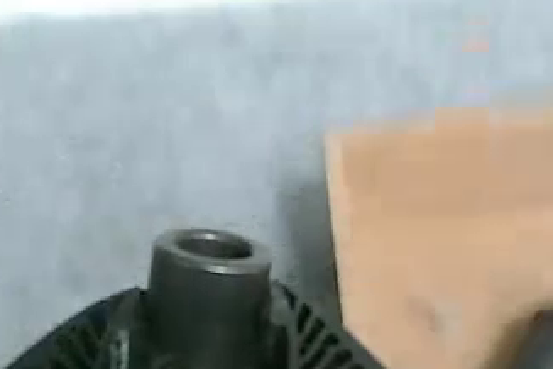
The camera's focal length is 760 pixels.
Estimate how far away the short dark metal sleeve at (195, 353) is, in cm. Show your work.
Actual size ≈ 2.0 cm
Edges: (131, 338), (254, 368)
Size in pixels = √((254 − 131)² + (368 − 338)²) = 127 px
Depth = focal length × actual size / size in pixels = 760 × 2.0 / 127 = 12.0 cm
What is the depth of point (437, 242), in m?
0.277
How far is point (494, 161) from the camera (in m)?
0.274
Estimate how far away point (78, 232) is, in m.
0.308
